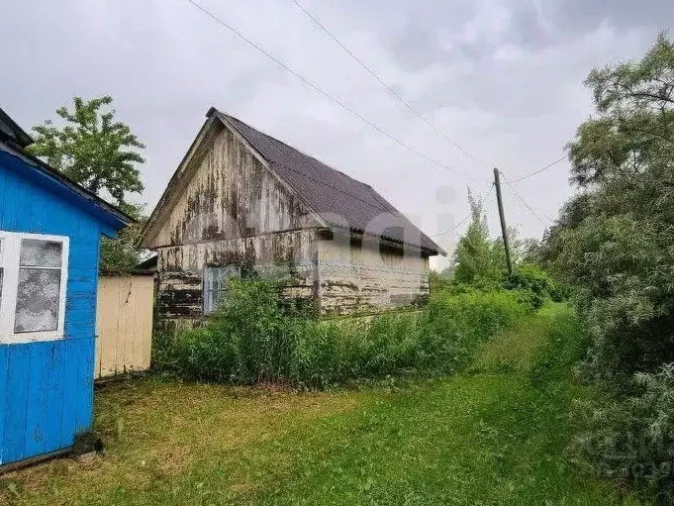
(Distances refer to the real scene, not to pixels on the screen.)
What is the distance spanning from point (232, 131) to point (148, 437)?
7.34 m

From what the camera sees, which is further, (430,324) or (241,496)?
(430,324)

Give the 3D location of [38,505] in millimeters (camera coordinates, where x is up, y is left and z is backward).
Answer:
(-2455, 2923, -3811)

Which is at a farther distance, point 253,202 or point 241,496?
point 253,202

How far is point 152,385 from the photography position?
8426 millimetres

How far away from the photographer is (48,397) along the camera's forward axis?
15.1 ft

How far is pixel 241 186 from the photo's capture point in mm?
10205

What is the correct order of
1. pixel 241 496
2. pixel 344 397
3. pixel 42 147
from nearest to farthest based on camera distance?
1. pixel 241 496
2. pixel 344 397
3. pixel 42 147

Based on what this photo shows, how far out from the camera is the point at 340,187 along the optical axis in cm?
1427

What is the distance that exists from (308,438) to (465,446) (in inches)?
82.0

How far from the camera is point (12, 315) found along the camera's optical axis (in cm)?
436

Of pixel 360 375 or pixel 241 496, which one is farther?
pixel 360 375

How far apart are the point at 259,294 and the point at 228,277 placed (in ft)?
6.76

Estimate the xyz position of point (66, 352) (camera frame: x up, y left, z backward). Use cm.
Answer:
(-121, 332, -477)

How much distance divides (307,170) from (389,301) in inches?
192

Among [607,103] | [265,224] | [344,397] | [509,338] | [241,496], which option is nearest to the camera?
[241,496]

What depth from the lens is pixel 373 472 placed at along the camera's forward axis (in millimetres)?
4505

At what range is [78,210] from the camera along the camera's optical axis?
16.4ft

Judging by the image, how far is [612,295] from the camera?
5108 mm

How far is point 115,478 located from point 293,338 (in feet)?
13.7

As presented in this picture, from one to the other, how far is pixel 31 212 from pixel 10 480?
2955 millimetres

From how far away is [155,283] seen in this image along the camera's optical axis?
11.5 meters

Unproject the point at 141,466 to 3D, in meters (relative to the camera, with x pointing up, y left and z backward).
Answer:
(-2.53, 2.34, -4.69)
